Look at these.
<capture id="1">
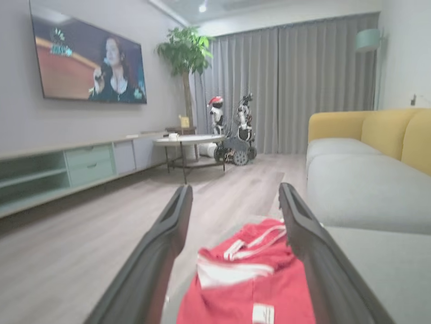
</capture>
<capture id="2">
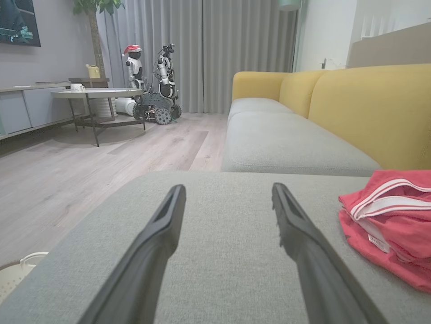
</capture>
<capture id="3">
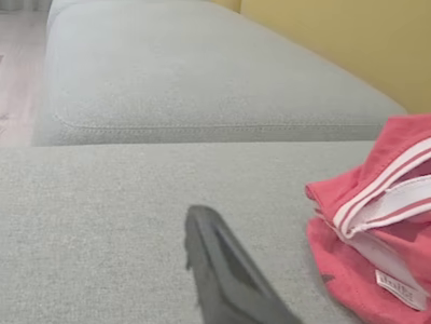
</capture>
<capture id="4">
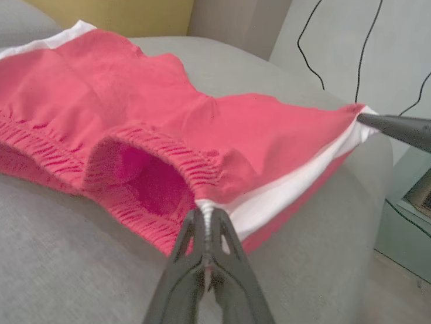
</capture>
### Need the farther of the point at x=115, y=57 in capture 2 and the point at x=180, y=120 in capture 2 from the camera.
the point at x=115, y=57 in capture 2

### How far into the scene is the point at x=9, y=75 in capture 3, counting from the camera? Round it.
2.1 m

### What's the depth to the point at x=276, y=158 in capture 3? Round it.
0.5 m

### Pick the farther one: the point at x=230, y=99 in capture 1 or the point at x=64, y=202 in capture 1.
the point at x=230, y=99 in capture 1

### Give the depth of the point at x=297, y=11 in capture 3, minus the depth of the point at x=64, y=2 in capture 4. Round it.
0.7 m

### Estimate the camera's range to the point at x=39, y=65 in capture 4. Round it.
0.2 m

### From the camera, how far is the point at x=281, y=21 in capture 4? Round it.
0.9 m

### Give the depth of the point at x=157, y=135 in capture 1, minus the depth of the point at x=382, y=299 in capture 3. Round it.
2.3 m

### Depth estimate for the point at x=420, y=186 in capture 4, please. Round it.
0.8 m

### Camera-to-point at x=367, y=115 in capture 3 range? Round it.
0.8 m

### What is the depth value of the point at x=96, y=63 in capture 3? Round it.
0.9 m

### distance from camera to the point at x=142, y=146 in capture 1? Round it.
2.4 m

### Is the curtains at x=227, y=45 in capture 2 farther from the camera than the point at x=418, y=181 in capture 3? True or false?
true

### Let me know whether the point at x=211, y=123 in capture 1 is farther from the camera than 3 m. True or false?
true

